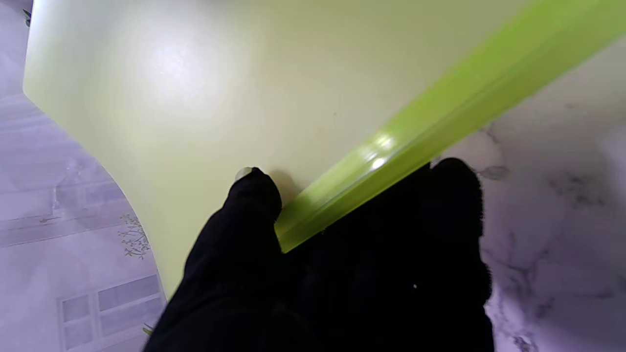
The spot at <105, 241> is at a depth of 20.5 in.
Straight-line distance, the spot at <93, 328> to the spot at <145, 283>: 3.9 in.
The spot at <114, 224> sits 21.4 in from the camera.
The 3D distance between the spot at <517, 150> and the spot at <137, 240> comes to 24.4 in.
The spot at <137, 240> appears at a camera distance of 21.3 in.
